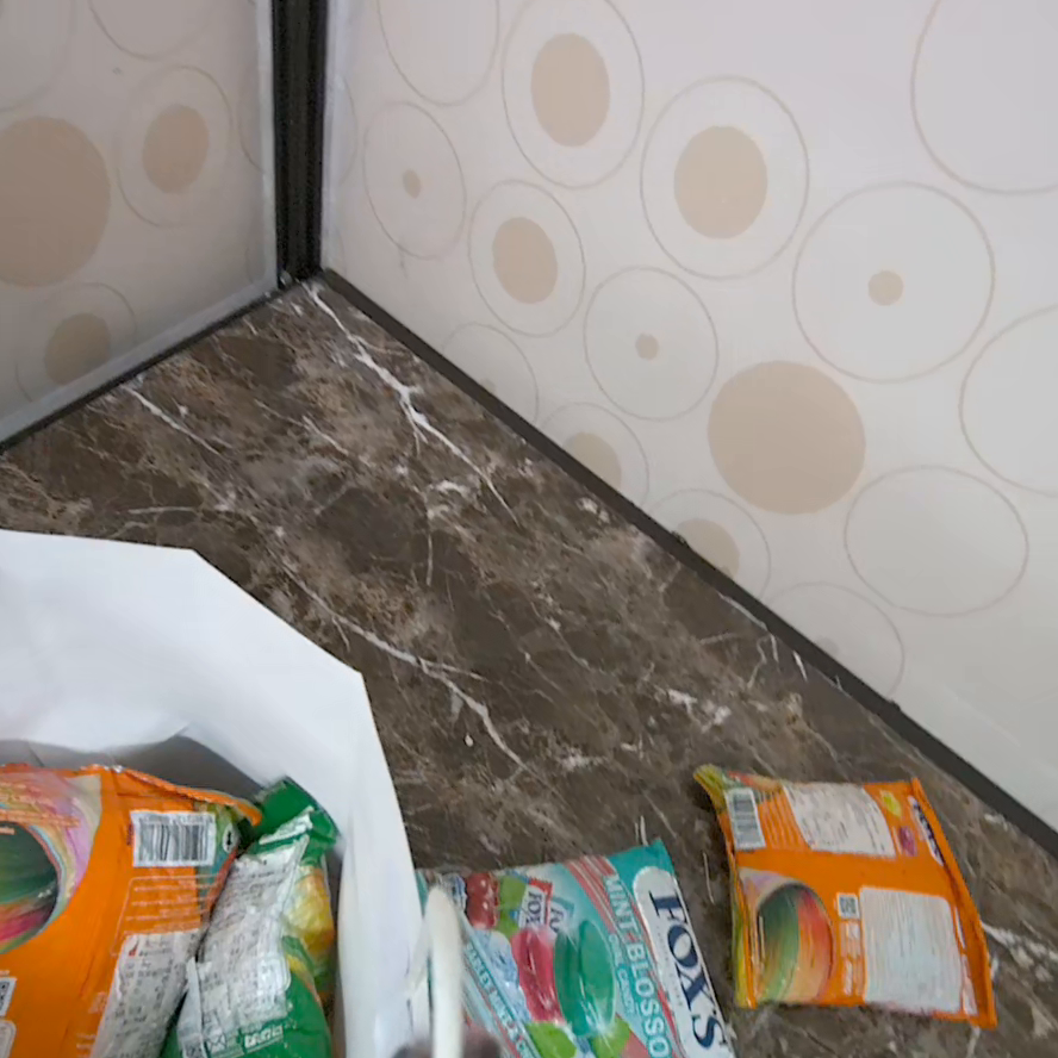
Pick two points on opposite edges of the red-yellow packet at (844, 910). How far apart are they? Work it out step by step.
True size ≈ 12.2 cm
Edge pixels: (838, 1005), (854, 784)
Apparent size = √((854 - 838)² + (1005 - 784)²) = 222 px
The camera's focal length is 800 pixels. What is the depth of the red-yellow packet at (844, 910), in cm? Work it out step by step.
Distance from the camera = focal length × true size / apparent size = 800 × 12.2 / 222 = 44.0 cm
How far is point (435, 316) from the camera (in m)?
0.681
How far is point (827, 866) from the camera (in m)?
0.455
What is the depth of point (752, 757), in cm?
52.4
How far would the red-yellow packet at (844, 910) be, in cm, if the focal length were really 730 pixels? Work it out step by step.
Distance from the camera = focal length × true size / apparent size = 730 × 12.2 / 222 = 40.1 cm
